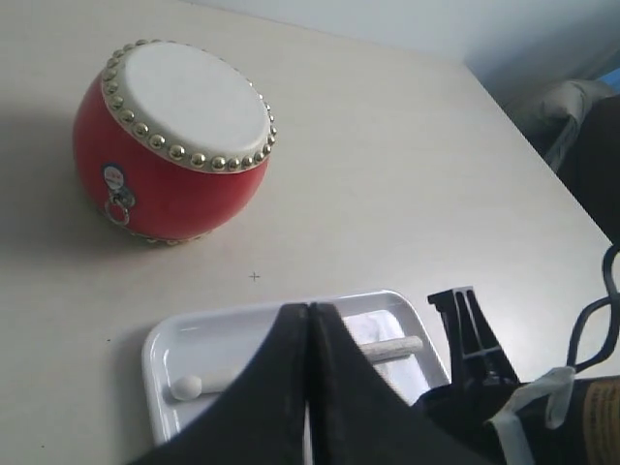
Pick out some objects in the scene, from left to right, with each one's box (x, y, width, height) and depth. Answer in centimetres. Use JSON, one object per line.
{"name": "red drum", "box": [74, 41, 202, 202], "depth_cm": 29.5}
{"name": "white plastic tray", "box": [142, 291, 306, 153], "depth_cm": 33.8}
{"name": "white drumstick", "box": [170, 336, 253, 65], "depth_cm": 31.2}

